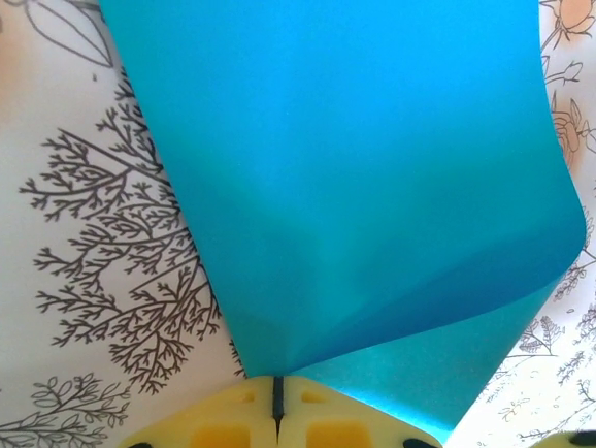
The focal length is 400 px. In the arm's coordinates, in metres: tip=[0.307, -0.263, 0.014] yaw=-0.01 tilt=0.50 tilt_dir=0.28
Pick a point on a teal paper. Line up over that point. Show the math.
Teal paper: pixel (361, 152)
Spot straight below the gripper: (274, 392)
Error right in the image ≈ 0.019 m
Error up in the image ≈ 0.054 m
Image right, in the arm's axes = (cos(yaw), sin(yaw)) = (cos(-0.01), sin(-0.01)) = (1.000, -0.010)
Image up, in the arm's axes = (-sin(yaw), cos(yaw)) = (0.010, 1.000)
Move = error right × image right + error up × image up = 0.019 × (1.000, -0.010) + 0.054 × (0.010, 1.000) = (0.020, 0.054) m
New position = tip + move = (0.307, -0.263) + (0.020, 0.054) = (0.327, -0.209) m
Length of the move = √(0.020² + 0.054²) = 0.058 m
Already lined up (within 0.02 m)? 0.058 ≥ 0.02, so no
